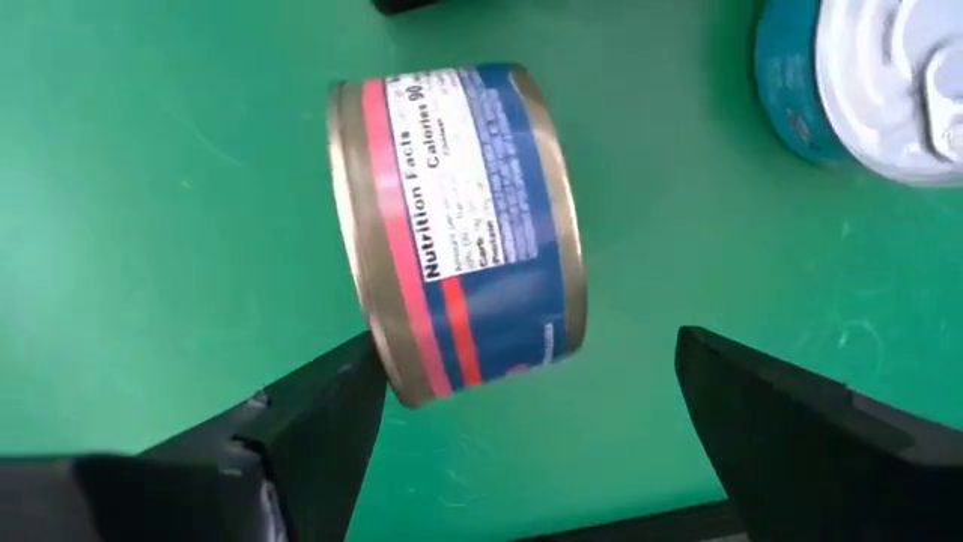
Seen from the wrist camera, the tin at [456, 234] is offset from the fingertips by 0.6in to the left.
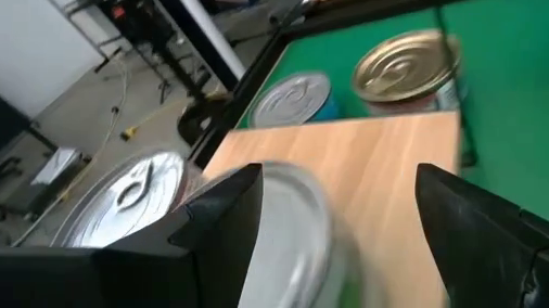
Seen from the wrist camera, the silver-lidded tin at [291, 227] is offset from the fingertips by 0.7in to the left.
